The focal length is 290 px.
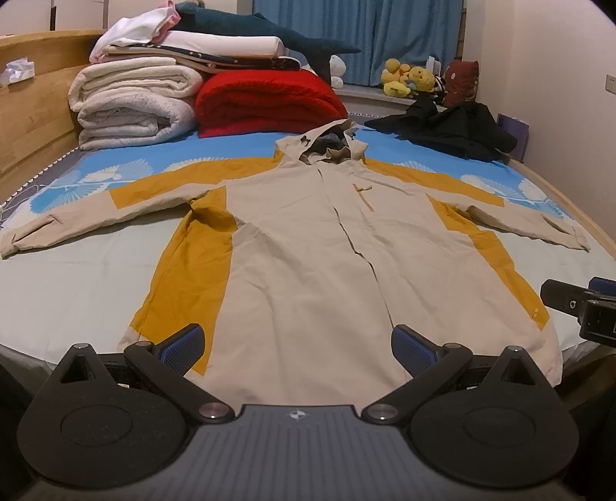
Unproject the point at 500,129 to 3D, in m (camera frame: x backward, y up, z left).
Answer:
(-0.980, 0.578, -0.914)

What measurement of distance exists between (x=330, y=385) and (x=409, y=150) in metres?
1.007

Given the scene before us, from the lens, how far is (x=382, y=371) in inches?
10.85

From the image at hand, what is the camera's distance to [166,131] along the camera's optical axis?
94.2cm

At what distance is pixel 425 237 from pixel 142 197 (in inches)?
24.00

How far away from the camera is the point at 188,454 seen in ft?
0.141

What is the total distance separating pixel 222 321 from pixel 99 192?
0.578 meters

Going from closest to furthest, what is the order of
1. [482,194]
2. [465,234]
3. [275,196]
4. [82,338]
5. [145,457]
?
1. [145,457]
2. [82,338]
3. [465,234]
4. [275,196]
5. [482,194]

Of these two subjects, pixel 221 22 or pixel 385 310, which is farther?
pixel 221 22

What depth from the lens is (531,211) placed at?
65.2 cm

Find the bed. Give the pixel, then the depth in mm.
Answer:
(69,281), 371 mm

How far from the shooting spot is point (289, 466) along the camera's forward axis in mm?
43

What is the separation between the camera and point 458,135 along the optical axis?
3.432 feet

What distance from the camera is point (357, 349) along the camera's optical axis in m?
0.296

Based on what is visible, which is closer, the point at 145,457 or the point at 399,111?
the point at 145,457

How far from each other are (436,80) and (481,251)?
162.6cm

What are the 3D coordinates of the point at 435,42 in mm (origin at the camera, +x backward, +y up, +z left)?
(-1698, 1788, -1128)

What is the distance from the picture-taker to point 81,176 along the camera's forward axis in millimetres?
730
